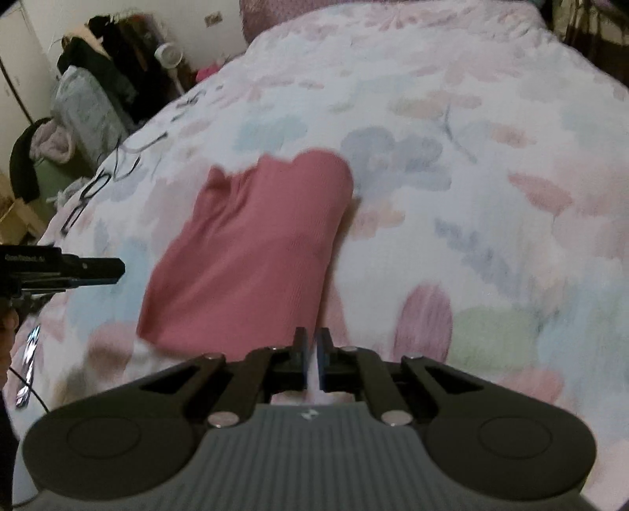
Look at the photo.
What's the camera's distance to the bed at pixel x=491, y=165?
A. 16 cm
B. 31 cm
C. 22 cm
B. 31 cm
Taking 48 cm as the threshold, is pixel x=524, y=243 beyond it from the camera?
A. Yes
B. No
B. No
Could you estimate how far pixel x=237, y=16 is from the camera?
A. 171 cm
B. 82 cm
A. 171 cm
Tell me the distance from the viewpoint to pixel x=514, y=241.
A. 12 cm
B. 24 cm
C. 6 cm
B. 24 cm
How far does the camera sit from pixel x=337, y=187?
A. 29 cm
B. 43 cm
A. 29 cm
